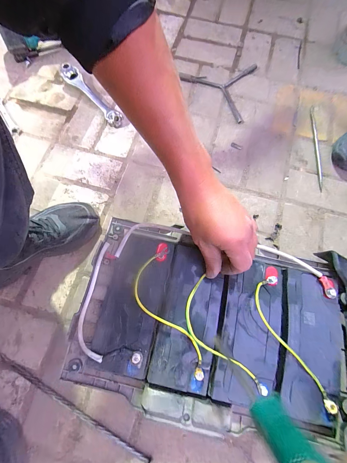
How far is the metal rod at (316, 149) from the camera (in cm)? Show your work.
Edges: (311, 106), (321, 192)
Actual size ~ 23.2 cm
Apparent size = sqrt((321 - 311)**2 + (192 - 106)**2) = 87 px
Focal length ~ 220 px
Depth = focal length * actual size / apparent size = 220 * 23.2 / 87 = 58.7 cm
